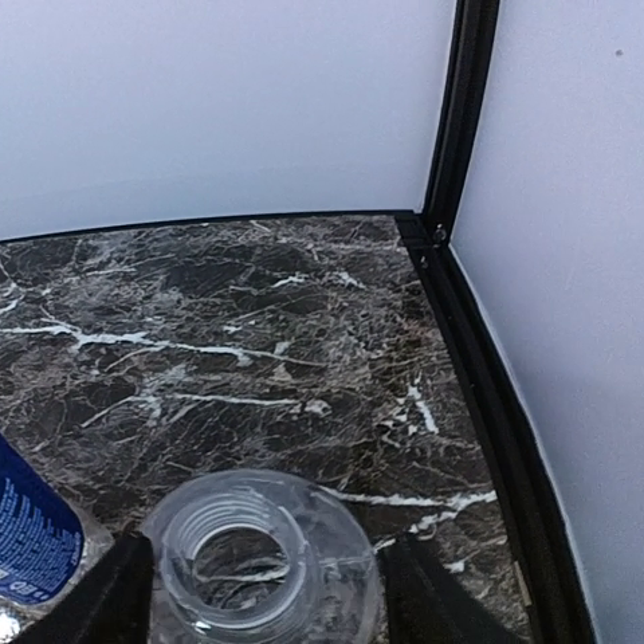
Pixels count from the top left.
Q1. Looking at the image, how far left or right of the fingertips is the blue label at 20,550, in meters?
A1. left 0.086m

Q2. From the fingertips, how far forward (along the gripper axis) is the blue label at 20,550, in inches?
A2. roughly 0.8in

